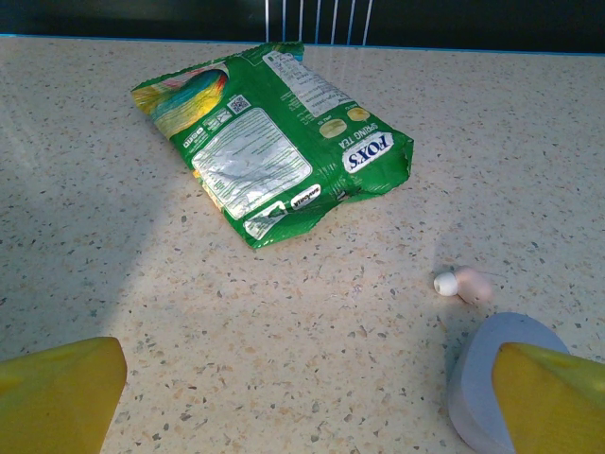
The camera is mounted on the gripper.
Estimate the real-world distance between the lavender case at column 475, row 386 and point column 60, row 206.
~9.4 in
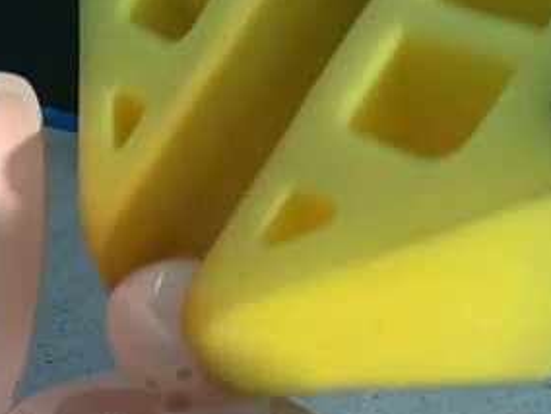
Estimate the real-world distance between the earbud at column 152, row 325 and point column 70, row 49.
~30.1 in
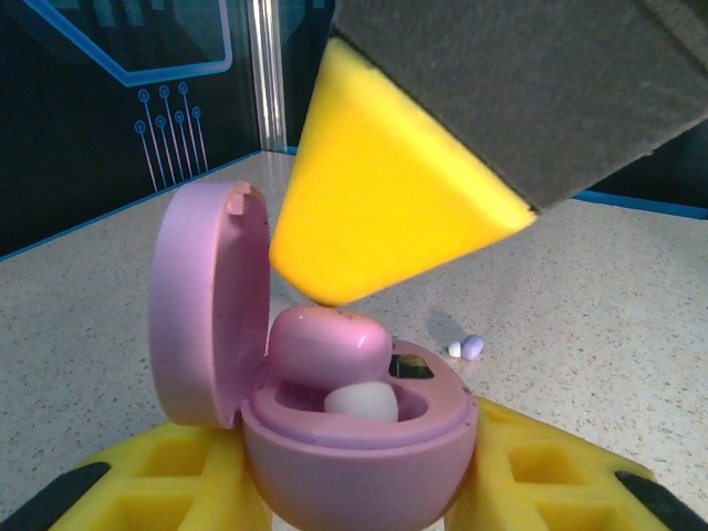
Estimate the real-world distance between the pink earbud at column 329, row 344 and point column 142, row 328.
~13.3 in
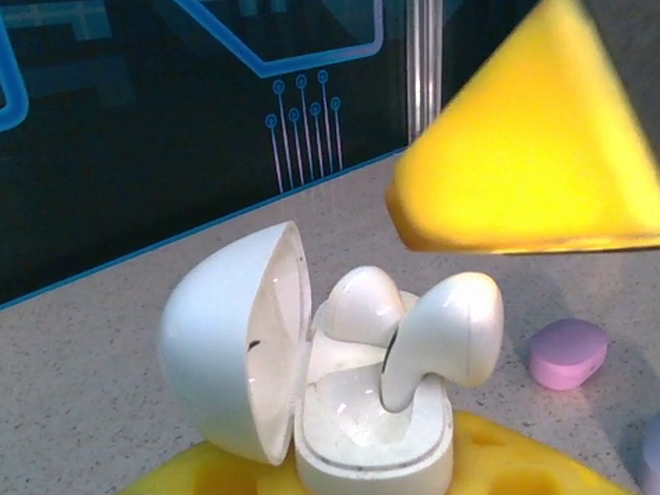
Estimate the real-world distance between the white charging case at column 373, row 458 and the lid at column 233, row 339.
~0.8 in
